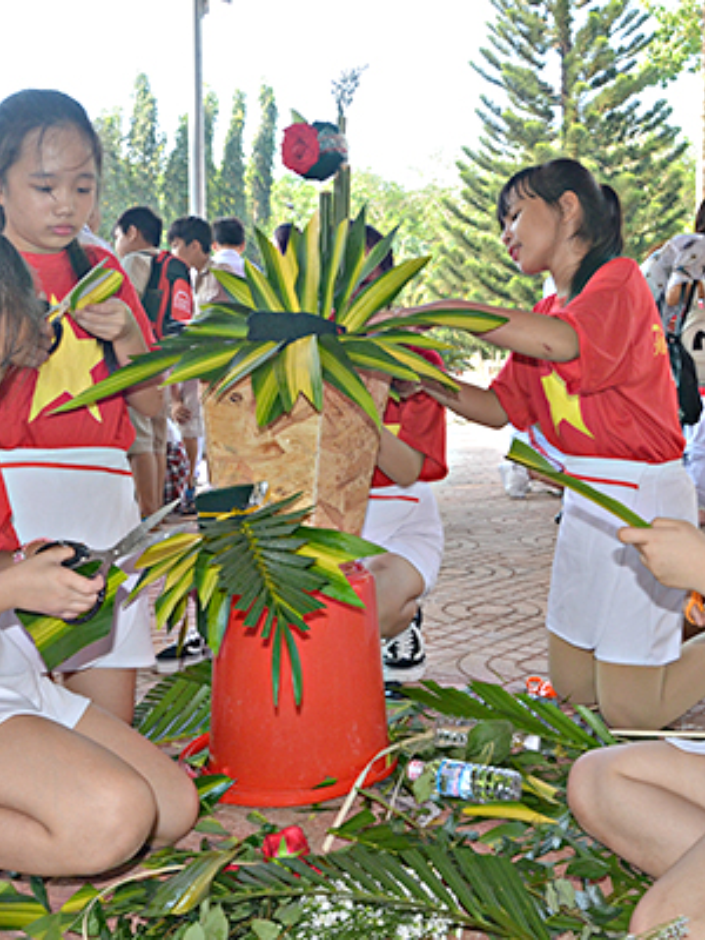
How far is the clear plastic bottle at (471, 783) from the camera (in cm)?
236.9
